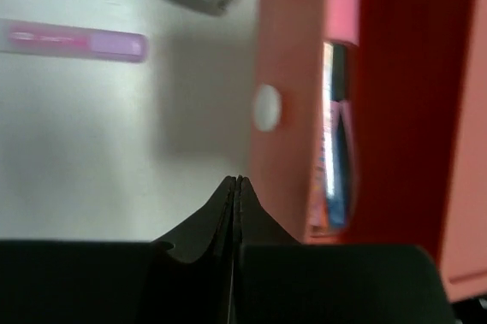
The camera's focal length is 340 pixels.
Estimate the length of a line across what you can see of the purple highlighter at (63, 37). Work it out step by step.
Physical size: about 2.4 cm
Opposite edges: (62, 56), (65, 27)
Size in pixels = sqrt((65 - 62)^2 + (56 - 27)^2) = 29 px
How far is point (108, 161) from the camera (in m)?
0.301
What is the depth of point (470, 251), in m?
0.172
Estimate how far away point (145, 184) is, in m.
0.317
